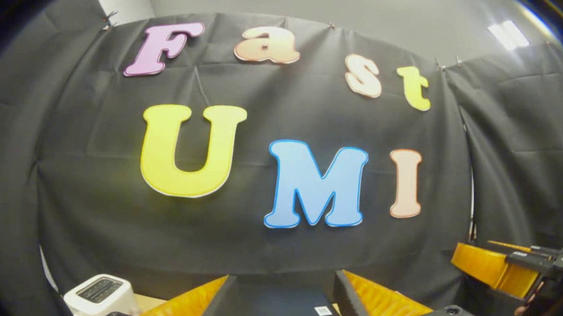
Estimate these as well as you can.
Input: What's the depth of the surface at <198, 41> in this frame?
Output: 0.721 m
Input: The surface at <198, 41> from the surface at <192, 191>, distance?
Output: 0.672 m
Input: The surface at <192, 191> and the surface at <314, 76>: which of them is farther from the lens?
Output: the surface at <314, 76>
Input: In this picture, how far from the camera is the surface at <194, 125>?
Output: 0.675 m
Input: distance from camera to the surface at <343, 185>?
Output: 0.743 m
Input: What distance separates the surface at <314, 76> from the surface at <221, 111>?
Output: 0.383 m
